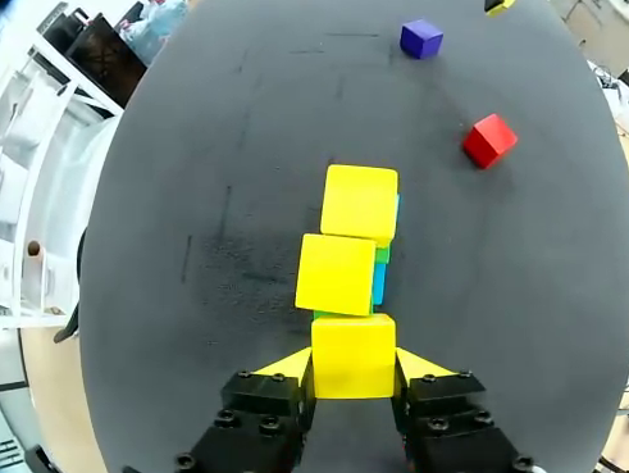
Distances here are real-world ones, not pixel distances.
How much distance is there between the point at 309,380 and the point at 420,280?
0.128 m

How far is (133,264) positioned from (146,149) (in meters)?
0.128

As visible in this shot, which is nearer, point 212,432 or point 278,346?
point 212,432

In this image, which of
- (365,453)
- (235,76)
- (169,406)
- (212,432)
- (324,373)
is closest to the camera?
(212,432)

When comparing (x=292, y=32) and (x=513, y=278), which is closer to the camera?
(x=513, y=278)

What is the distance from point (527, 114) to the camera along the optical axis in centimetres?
19.4

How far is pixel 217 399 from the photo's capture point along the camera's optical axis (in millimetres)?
192

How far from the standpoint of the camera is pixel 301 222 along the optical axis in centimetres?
20.8

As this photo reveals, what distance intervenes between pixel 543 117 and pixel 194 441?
1.617 feet

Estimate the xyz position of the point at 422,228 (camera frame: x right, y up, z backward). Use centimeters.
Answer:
(8.1, 0.6, -19.2)

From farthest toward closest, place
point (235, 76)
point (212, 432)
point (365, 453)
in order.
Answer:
point (235, 76) → point (365, 453) → point (212, 432)

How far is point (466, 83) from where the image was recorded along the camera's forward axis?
0.688 ft

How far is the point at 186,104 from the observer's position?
0.841 feet

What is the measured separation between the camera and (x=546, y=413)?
138 millimetres

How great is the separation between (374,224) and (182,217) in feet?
0.618

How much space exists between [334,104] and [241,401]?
23.3 cm

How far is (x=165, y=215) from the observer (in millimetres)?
231

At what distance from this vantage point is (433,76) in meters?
0.216

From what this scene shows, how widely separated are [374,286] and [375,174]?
0.254ft

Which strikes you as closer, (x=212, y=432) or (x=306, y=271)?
(x=212, y=432)

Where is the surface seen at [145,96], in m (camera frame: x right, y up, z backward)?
(-0.237, 0.188, -0.277)

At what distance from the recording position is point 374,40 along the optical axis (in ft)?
0.773

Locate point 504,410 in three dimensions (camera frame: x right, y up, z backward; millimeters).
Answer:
(155, -149, -150)
